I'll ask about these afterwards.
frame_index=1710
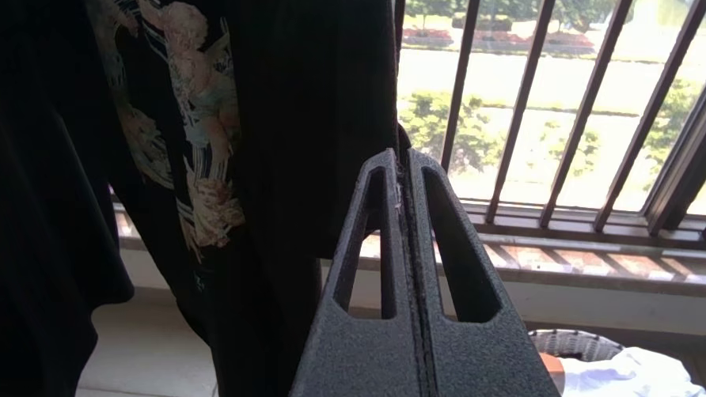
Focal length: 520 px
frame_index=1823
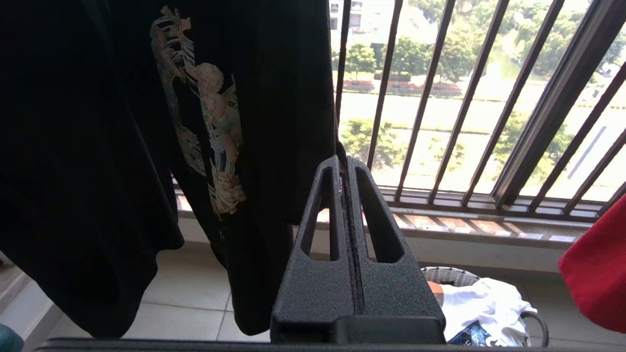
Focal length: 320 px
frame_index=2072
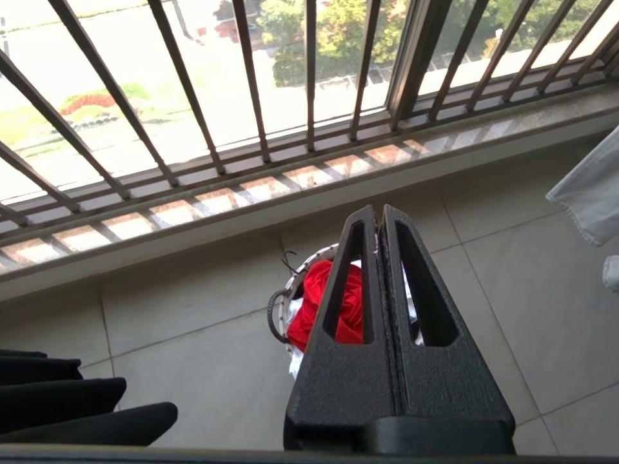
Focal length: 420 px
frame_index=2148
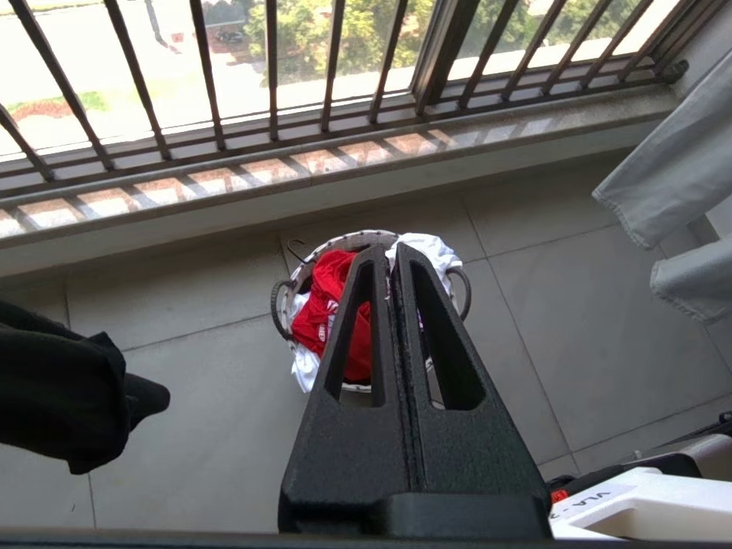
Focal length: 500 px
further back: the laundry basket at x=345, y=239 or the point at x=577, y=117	The point at x=577, y=117.
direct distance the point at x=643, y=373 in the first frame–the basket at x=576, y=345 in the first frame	0.1 m.
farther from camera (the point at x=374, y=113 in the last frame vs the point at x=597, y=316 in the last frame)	The point at x=597, y=316 in the last frame.
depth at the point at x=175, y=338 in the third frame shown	1.4 m.
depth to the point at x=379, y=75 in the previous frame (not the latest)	1.1 m.
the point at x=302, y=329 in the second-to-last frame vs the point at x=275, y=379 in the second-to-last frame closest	The point at x=302, y=329 in the second-to-last frame.
